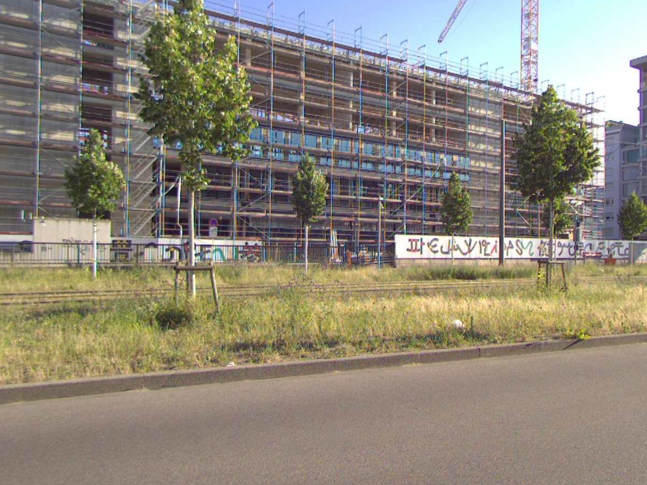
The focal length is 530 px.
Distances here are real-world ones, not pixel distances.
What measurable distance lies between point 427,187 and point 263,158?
19261mm

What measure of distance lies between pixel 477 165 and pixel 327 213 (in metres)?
20.4

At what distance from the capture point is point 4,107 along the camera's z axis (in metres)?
37.7

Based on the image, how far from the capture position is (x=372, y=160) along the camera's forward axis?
54.3 metres

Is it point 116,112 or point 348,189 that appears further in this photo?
point 348,189

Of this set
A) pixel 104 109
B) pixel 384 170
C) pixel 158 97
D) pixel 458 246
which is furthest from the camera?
pixel 384 170

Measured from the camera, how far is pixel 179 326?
8609 millimetres

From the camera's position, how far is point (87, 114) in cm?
4668

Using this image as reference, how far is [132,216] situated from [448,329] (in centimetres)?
3967

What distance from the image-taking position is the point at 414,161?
5606 centimetres

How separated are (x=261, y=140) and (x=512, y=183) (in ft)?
115

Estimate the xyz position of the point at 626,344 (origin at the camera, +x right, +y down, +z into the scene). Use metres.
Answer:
(4.32, 1.39, 7.34)

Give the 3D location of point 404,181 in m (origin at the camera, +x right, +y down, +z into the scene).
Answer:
(8.69, -6.27, 56.30)

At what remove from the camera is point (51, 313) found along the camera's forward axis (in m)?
10.2

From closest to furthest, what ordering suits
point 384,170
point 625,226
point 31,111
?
point 31,111 < point 625,226 < point 384,170

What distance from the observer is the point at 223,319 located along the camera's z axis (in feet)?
27.3

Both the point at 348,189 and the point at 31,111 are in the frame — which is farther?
the point at 348,189

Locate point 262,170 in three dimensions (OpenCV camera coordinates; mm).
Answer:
(-5300, -6194, 47604)

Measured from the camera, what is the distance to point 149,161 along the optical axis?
4383cm

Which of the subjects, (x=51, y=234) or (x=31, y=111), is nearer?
(x=51, y=234)

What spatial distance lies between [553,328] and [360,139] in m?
46.9

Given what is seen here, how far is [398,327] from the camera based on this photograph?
7.86 m

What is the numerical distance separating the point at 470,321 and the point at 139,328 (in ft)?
16.1
